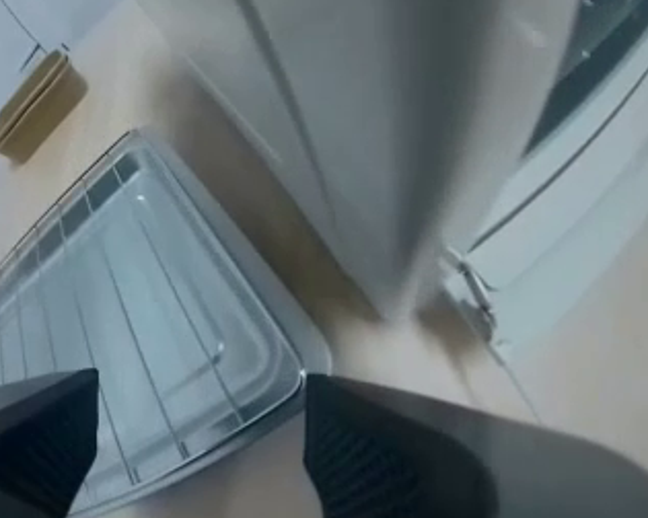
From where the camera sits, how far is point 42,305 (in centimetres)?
17.5

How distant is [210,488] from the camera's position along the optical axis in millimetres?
122

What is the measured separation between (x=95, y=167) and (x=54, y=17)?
4.812 feet

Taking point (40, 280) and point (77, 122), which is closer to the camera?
point (40, 280)

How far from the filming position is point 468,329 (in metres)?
0.132

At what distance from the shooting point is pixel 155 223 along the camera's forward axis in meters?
0.178

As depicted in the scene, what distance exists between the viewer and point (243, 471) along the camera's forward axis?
0.124 m

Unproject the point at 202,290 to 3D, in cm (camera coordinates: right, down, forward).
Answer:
(-6.3, 1.8, 15.6)

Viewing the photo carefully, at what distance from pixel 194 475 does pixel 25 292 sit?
0.215 meters

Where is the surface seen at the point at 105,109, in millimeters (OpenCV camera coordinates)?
(-220, -162, 248)

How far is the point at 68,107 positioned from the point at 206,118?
0.251m

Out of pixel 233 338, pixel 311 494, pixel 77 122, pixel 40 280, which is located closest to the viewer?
pixel 311 494

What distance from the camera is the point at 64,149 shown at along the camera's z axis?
0.245m

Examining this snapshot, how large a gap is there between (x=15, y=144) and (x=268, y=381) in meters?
0.425

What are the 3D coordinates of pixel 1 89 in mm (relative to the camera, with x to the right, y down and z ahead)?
(-1220, -695, 662)

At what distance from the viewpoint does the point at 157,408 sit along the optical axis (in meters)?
0.138

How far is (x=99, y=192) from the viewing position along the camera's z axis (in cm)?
19.2

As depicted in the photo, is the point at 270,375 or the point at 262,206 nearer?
the point at 270,375

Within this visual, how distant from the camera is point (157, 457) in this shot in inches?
5.02

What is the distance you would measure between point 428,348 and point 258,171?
12.7 centimetres

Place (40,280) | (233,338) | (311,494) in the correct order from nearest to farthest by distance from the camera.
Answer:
(311,494), (233,338), (40,280)

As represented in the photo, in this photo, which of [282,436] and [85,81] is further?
[85,81]

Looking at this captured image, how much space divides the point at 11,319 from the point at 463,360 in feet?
1.058
